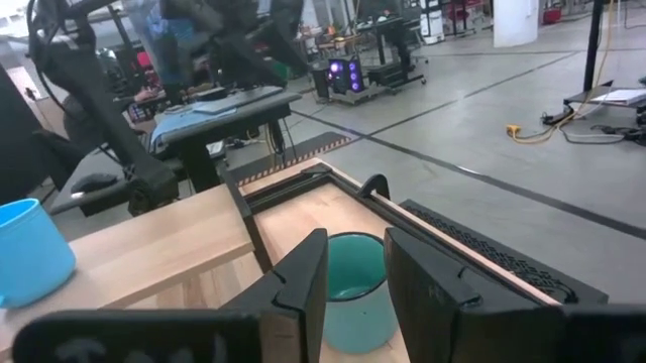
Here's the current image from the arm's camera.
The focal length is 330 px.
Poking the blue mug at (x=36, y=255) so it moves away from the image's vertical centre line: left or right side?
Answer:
right
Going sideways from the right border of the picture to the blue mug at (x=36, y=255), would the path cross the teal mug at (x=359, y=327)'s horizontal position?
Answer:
yes
